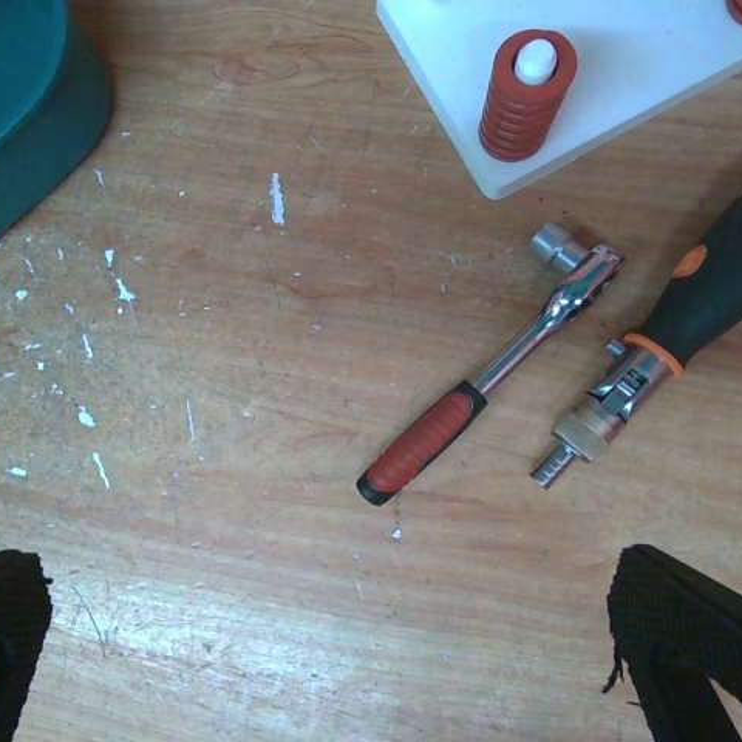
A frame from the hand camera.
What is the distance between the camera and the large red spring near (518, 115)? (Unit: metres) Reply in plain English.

In camera coordinates, the large red spring near (518, 115) has a depth of 0.229 metres.

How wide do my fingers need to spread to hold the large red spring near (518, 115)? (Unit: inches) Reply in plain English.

The estimated width of the large red spring near (518, 115) is 1.1 inches.

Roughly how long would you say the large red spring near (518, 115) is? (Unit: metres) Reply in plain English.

The estimated length of the large red spring near (518, 115) is 0.056 metres.

